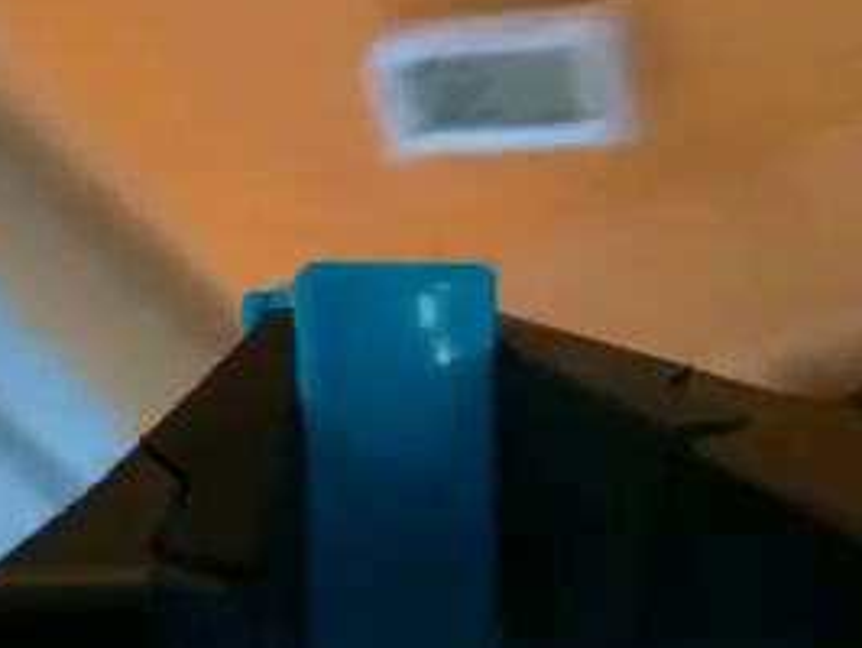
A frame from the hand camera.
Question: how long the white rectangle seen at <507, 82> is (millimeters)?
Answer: around 67 mm

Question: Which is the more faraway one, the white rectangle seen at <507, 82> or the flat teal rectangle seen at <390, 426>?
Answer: The white rectangle is the farther one.

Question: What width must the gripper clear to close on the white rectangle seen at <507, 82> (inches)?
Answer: About 1.5 in.

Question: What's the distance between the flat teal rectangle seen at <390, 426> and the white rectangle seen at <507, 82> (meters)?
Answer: Estimated: 0.201 m.

